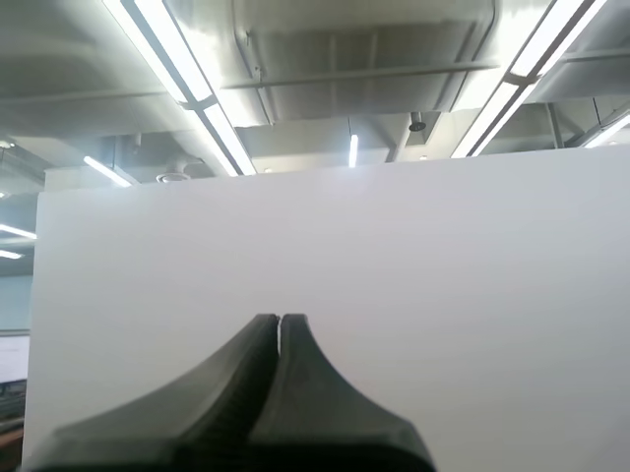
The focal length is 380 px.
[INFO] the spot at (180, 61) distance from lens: 188 centimeters
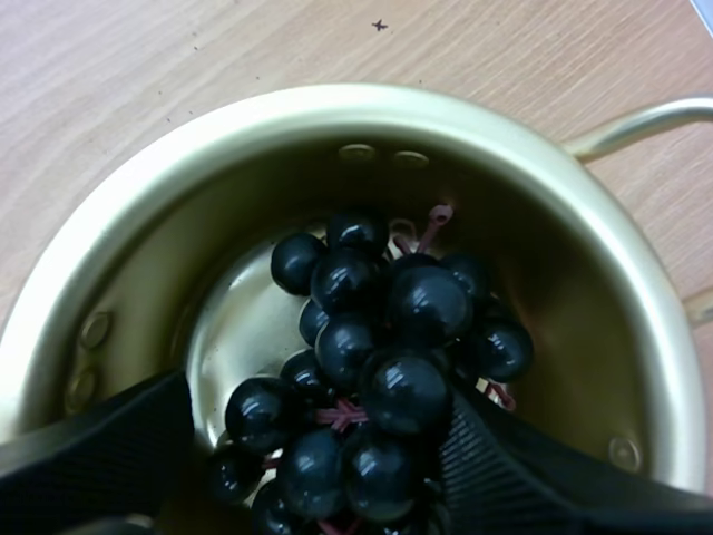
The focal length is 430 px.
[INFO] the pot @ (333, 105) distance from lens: 10 centimeters
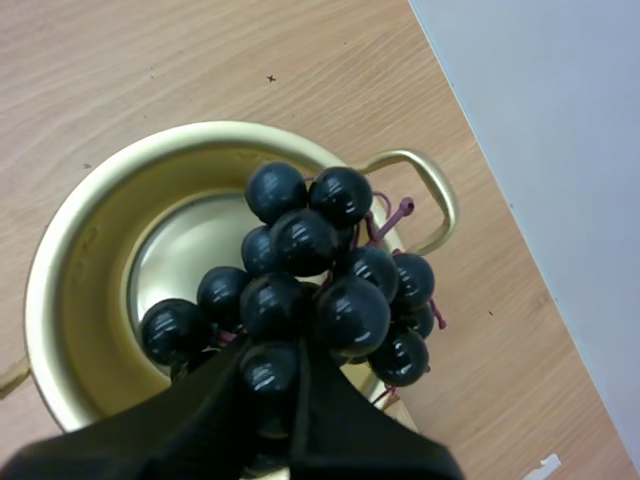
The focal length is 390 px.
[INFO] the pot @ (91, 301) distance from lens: 18 centimeters
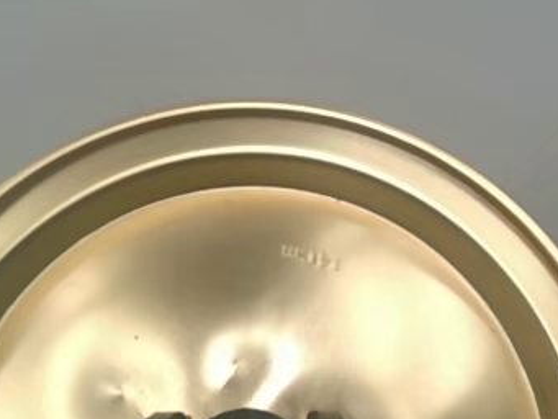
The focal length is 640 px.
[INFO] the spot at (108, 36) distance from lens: 30 centimeters
